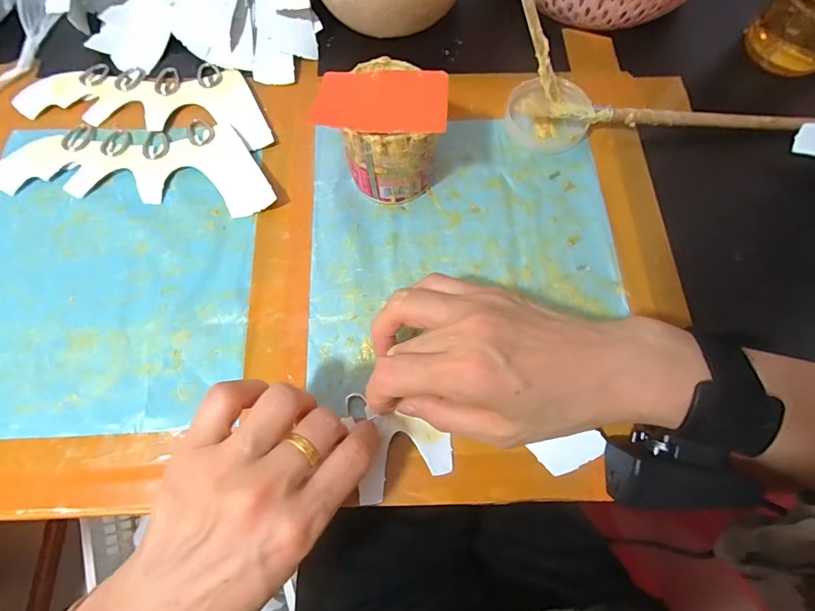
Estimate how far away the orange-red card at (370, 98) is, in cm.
25.3
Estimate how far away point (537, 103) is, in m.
0.31
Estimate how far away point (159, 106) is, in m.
0.35
